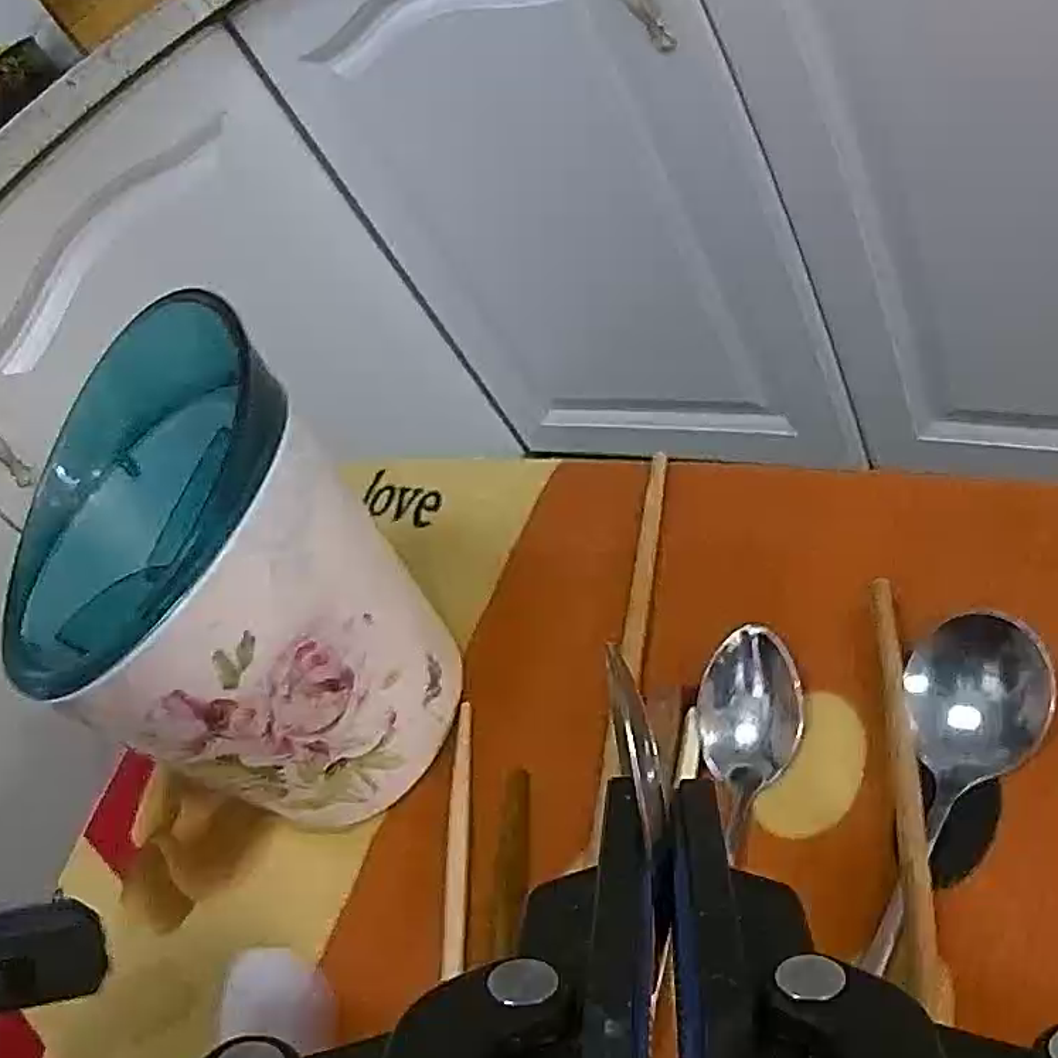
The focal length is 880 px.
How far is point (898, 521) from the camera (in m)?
0.255
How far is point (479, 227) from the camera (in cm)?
77.8
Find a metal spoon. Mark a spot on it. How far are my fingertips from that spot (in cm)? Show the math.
Where the fingertips would meet: pixel (645, 825), depth: about 12.9 cm
Metal spoon: pixel (752, 689), depth: about 22.7 cm
Forward = object depth - fingertip depth = 22.7 - 12.9 = 9.8 cm
Right of the fingertips: about 2.9 cm
Down from the fingertips: about -0.9 cm
Straight-line distance = sqrt(forward^2 + right^2 + down^2) = sqrt(9.8^2 + 2.9^2 + (-0.9)^2) = 10.3 cm
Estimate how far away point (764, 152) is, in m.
0.589
